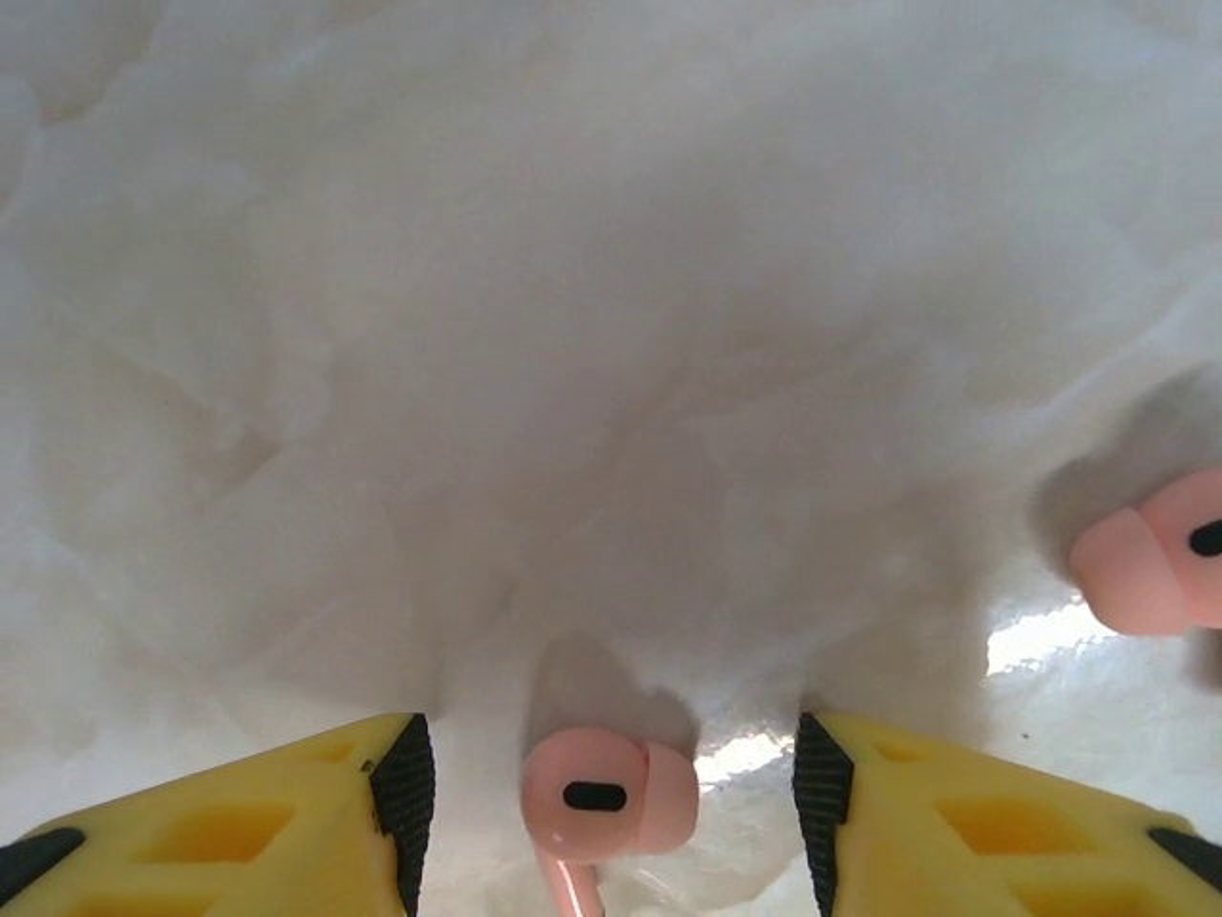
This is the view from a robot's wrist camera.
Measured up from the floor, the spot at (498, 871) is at 0.000 m.
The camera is 0.083 m above the floor.
